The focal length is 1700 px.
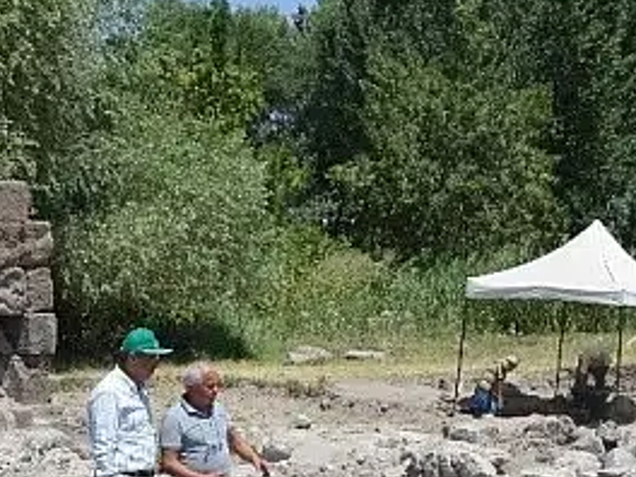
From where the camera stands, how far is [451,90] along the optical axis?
40940 millimetres

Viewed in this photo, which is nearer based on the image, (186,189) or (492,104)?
(186,189)

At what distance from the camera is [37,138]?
24353 millimetres

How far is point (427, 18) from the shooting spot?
45.6 meters

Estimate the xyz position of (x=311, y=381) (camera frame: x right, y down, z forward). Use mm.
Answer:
(-90, 2076, 24725)

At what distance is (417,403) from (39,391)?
9.94 meters

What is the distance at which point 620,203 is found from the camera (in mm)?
42973

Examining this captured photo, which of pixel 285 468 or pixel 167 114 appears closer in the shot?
pixel 285 468

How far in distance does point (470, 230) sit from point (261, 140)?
10828mm

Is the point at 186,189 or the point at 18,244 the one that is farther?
the point at 186,189

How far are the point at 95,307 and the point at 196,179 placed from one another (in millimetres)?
2530

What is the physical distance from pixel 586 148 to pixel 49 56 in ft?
76.7

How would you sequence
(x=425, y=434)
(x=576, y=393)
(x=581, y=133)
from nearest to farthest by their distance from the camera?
(x=425, y=434) → (x=576, y=393) → (x=581, y=133)

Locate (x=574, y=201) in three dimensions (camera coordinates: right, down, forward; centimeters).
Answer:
(653, -95, 4413)

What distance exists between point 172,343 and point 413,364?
4.00 metres

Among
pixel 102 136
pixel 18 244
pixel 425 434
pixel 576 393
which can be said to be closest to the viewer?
pixel 18 244

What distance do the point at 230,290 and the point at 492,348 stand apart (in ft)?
18.3

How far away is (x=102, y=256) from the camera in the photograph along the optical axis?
82.4 ft

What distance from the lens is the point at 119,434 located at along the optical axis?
8576mm

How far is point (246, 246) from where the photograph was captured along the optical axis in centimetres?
2717

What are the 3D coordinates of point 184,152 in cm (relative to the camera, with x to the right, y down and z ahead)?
(-211, -135, 2684)

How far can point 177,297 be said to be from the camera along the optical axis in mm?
26110

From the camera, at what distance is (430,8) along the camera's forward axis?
45.9 meters
